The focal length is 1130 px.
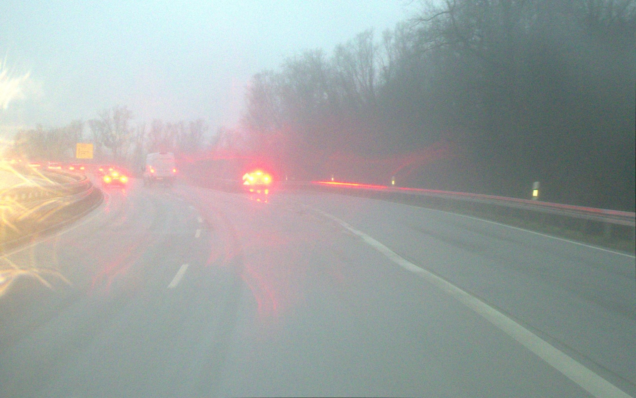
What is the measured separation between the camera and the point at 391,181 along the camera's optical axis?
6124 cm

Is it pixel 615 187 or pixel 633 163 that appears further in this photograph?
pixel 615 187

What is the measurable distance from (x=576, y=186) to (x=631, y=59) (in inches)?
168

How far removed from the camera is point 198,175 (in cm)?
7374

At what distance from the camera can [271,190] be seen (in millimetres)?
74082

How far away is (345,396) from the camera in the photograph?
8005mm

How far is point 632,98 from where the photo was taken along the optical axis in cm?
3522

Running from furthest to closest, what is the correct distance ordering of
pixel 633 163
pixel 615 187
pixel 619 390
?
pixel 615 187
pixel 633 163
pixel 619 390

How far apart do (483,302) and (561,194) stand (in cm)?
2068

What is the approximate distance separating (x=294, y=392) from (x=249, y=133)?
6599 centimetres

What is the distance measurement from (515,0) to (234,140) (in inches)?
826

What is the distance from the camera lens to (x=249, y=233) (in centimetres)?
7393

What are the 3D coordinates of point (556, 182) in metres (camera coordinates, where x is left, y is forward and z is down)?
(-7.12, 33.57, -0.36)

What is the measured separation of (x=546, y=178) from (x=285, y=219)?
4145 centimetres

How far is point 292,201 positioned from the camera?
243ft

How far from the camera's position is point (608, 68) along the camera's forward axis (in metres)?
35.5

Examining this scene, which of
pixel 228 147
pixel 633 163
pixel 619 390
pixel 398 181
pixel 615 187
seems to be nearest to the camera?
pixel 619 390

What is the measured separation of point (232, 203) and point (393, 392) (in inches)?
2596

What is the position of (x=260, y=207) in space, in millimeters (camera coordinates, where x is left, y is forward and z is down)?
(3589, 74111, 794)

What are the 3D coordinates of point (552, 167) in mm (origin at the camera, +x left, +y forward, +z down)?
(-7034, 33704, -809)

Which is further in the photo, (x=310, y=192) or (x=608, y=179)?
(x=310, y=192)

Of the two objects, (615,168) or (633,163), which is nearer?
(633,163)

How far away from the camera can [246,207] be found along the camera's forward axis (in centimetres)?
7392
